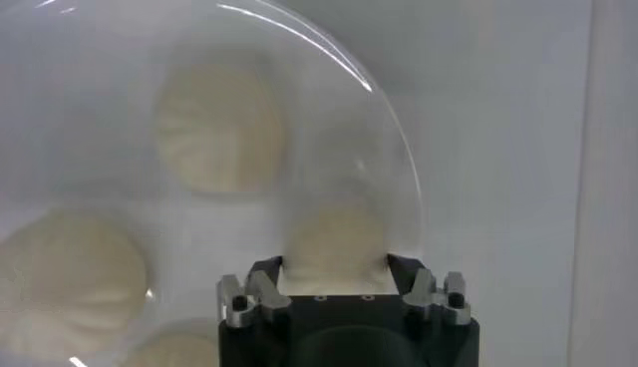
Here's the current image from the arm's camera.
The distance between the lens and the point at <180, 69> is 8.2 inches.
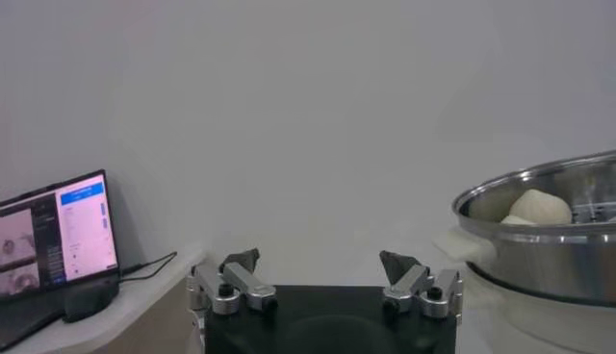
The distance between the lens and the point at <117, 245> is 31.0 inches.
